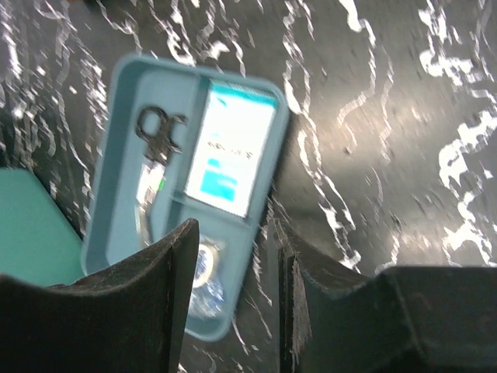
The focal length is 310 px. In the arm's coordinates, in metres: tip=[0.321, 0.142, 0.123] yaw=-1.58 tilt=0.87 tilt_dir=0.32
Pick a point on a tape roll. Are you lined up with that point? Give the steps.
Tape roll: at (207, 258)
Spot straight below the gripper: (283, 200)
Gap right in the image ≈ -0.062 m
Gap up in the image ≈ -0.051 m
Image right, in the arm's axes = (cos(yaw), sin(yaw)) = (cos(-1.58), sin(-1.58)) = (-0.009, -1.000)
Image up, in the arm's axes = (-sin(yaw), cos(yaw)) = (1.000, -0.009)
Move = gap right · image right + gap up · image up = -0.062 · (-0.009, -1.000) + (-0.051) · (1.000, -0.009) = (-0.050, 0.062) m
Goal = tip + move = (0.321, 0.142) + (-0.050, 0.062) = (0.271, 0.204) m
Length of the move = √((-0.050)² + 0.062²) = 0.080 m
Lined up (within 0.02 m)? 0.080 ≥ 0.02, so no
